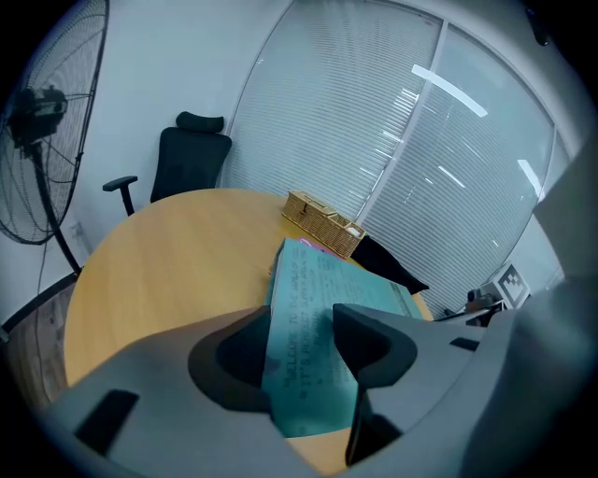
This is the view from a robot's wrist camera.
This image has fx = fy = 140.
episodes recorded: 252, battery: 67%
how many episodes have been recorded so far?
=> 252 episodes have been recorded so far.
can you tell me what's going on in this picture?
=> a gripper is reaching toward a teal, printed item on a round wooden table, with a wicker basket, a black office chair, a fan and big windows with blinds around it.
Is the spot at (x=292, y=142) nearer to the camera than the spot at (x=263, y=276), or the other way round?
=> spot at (x=263, y=276)
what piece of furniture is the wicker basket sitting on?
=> a round wooden table
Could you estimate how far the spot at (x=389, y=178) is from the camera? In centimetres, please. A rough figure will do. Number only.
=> 63
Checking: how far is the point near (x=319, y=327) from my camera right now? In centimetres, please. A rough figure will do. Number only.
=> 9
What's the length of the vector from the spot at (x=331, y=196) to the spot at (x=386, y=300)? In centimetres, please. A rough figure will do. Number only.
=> 71
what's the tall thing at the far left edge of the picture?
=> a black standing fan
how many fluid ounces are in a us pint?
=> there are 16 fluid ounces in a us pint.
